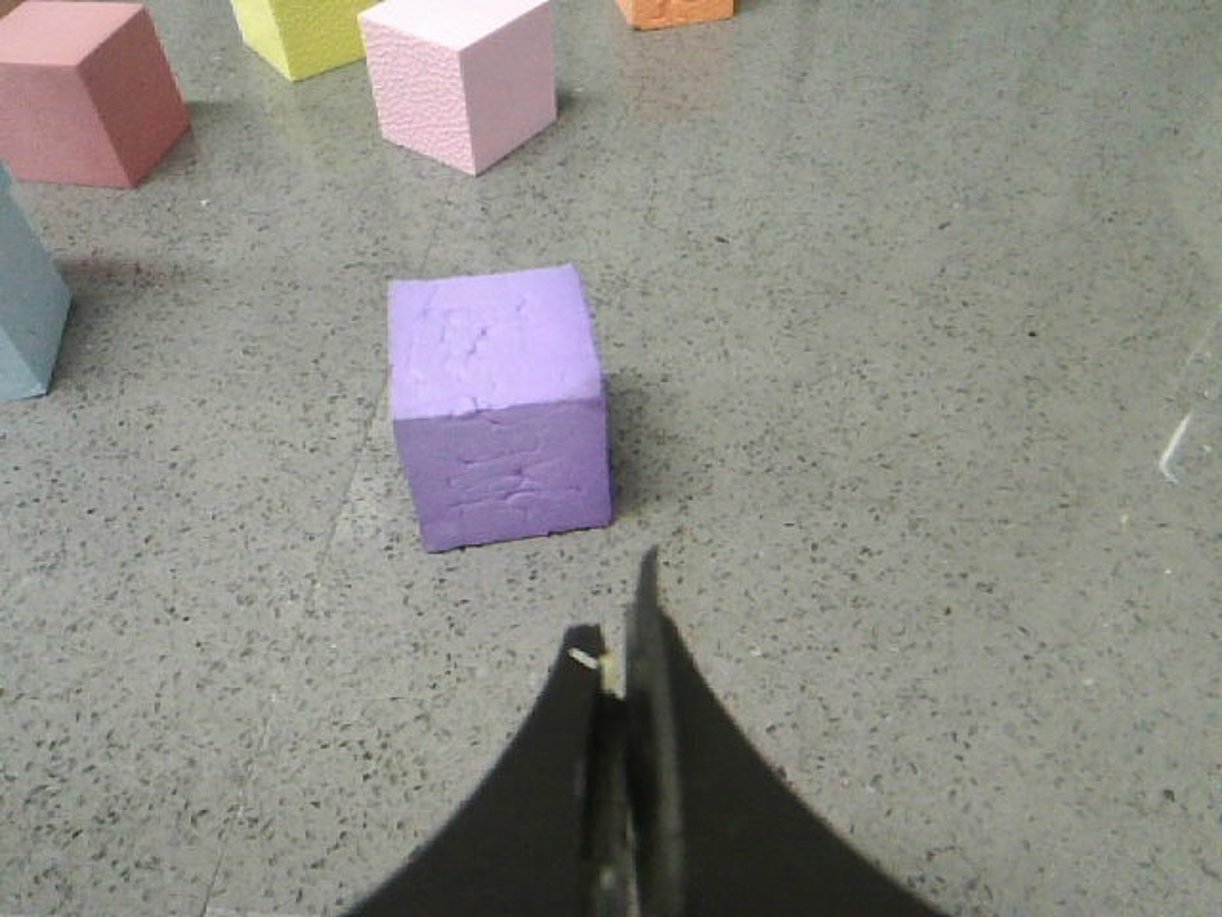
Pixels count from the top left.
Planning a pinch grasp on the purple cube: how wide is it? Use inches. 2.2 in
Can you tell how far the purple cube is from the camera? Use inches. 10.0 in
The purple cube — real length? Use inches. 3.2 in
